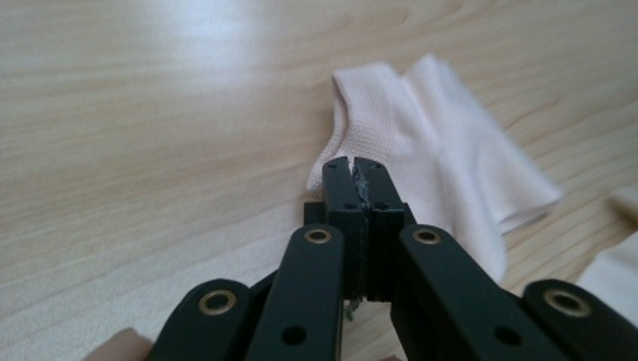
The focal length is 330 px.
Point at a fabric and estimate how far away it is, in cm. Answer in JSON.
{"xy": [413, 124], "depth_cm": 11.9}
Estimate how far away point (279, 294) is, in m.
0.057
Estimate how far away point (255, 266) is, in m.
0.107
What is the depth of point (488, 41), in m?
0.207
